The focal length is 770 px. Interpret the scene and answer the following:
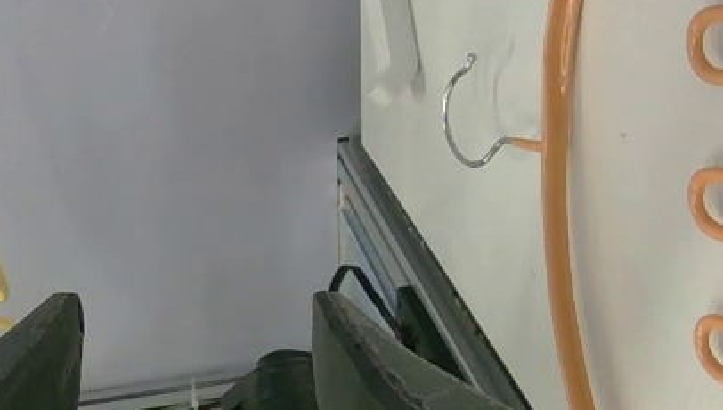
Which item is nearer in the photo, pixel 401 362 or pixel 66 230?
pixel 401 362

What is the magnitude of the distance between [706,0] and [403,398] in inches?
8.17

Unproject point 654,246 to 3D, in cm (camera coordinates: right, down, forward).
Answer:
(10.2, 1.5, 30.3)

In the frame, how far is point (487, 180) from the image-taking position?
17.22 inches

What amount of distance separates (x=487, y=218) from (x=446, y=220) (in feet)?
0.213

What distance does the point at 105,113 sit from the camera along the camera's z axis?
27.09 inches

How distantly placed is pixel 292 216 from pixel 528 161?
1.477ft

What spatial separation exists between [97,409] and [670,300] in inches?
28.56

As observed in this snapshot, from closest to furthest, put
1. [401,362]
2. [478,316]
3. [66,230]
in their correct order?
[401,362] → [478,316] → [66,230]

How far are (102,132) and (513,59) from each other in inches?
17.38

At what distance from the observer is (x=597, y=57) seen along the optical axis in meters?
0.318

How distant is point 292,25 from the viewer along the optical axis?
2.298 ft

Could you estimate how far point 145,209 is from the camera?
753 mm

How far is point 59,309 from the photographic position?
12.3cm

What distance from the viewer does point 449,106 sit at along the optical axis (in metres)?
0.474

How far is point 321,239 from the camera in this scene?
0.837 meters

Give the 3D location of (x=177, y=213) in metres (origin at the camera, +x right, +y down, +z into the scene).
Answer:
(-0.188, 0.008, 0.768)

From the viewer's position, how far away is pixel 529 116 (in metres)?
0.378

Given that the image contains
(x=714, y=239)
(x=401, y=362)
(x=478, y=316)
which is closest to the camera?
(x=401, y=362)

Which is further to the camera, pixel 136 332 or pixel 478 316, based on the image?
pixel 136 332

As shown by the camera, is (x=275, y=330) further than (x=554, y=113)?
Yes

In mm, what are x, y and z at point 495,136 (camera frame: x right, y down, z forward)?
(66, -35, 418)

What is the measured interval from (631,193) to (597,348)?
0.077m
